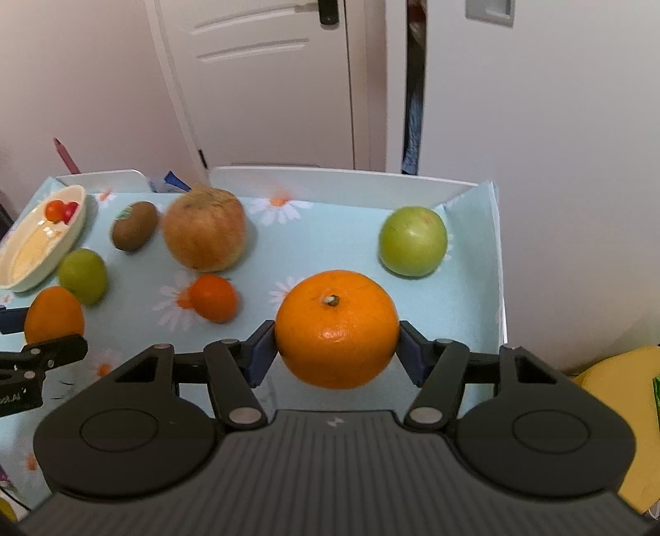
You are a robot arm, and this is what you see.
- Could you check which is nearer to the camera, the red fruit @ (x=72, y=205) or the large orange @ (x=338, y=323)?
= large orange
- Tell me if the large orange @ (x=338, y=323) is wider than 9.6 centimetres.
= no
